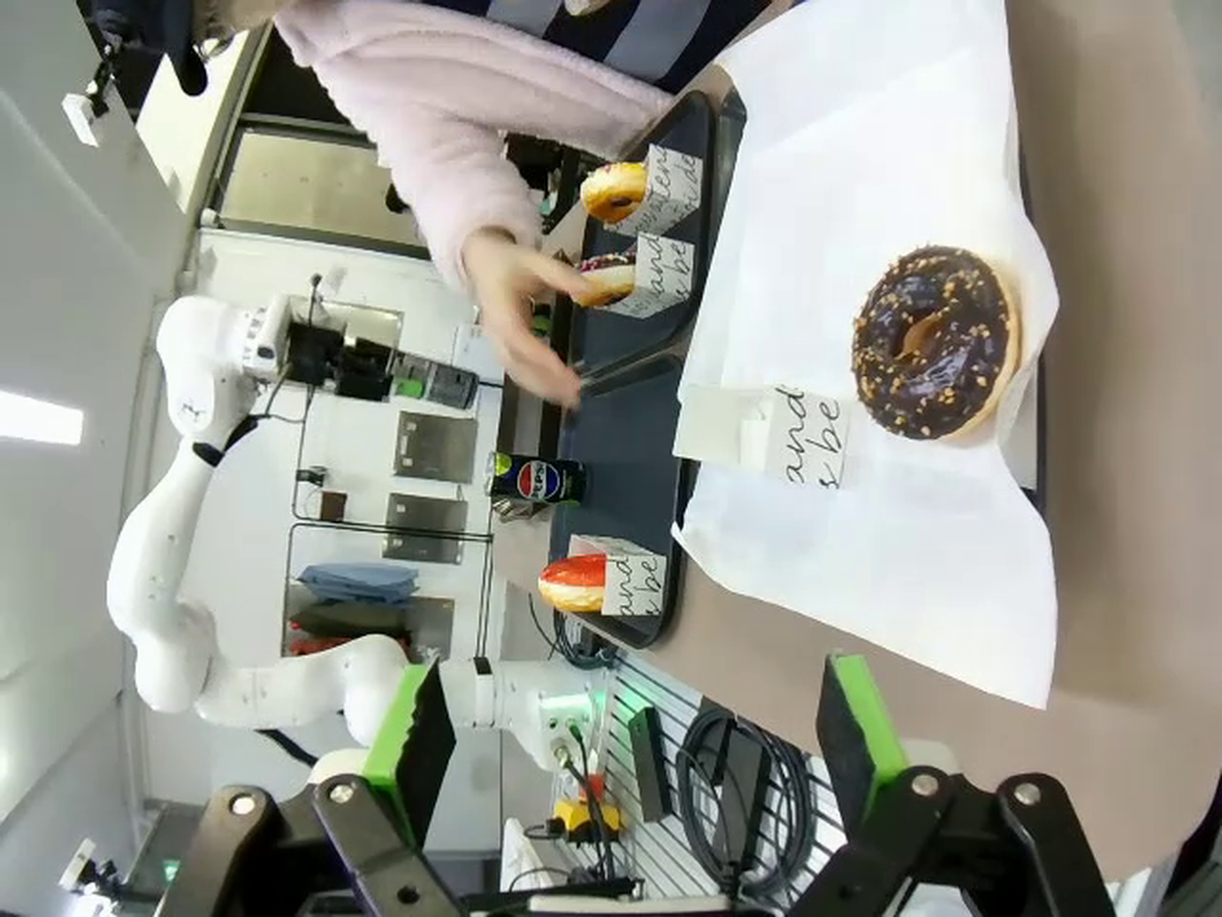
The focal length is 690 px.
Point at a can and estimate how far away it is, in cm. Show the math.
Pixel: (531, 478)
Edges: (488, 474), (585, 484)
Span in pixels = sqrt((585 - 488)^2 + (484 - 474)^2) = 98 px
Actual span ≈ 11.3 cm
Distance = focal length * actual span / span in pixels = 690 * 11.3 / 98 = 79.6 cm
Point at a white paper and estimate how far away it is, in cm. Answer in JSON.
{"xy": [923, 558], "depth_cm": 31.3}
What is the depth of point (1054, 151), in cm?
26.3
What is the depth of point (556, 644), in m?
1.131
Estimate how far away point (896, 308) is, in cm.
30.1
